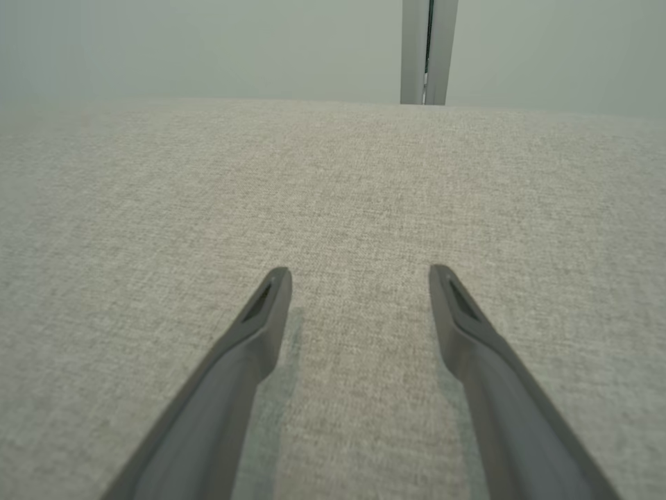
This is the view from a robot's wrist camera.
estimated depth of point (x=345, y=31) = 504 millimeters
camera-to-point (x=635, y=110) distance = 460 millimeters
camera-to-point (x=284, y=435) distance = 89 millimeters
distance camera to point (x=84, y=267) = 140 millimeters
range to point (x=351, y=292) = 119 millimeters
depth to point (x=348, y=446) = 86 millimeters
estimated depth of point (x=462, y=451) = 82 millimeters
